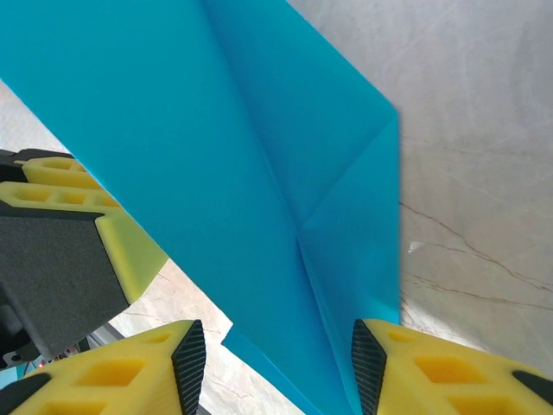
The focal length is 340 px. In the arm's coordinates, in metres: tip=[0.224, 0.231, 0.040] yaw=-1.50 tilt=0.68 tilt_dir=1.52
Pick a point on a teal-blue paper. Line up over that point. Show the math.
Teal-blue paper: at (225, 124)
Going straight down, the gripper lands at: (334, 285)
Offset right in the image: about -0.033 m
Offset up in the image: about 0.052 m
Image right, in the arm's axes = (cos(yaw), sin(yaw)) = (cos(-1.50), sin(-1.50)) = (0.071, -0.997)
Image up, in the arm's axes = (-sin(yaw), cos(yaw)) = (0.997, 0.071)
Move = offset right * image right + offset up * image up = -0.033 * (0.071, -0.997) + 0.052 * (0.997, 0.071) = (0.050, 0.037) m
Goal = tip + move = (0.224, 0.231) + (0.050, 0.037) = (0.274, 0.268) m
Distance to move = sqrt(0.050^2 + 0.037^2) = 0.062 m
Lined up to begin with (within 0.02 m)? 0.062 >= 0.02, so no
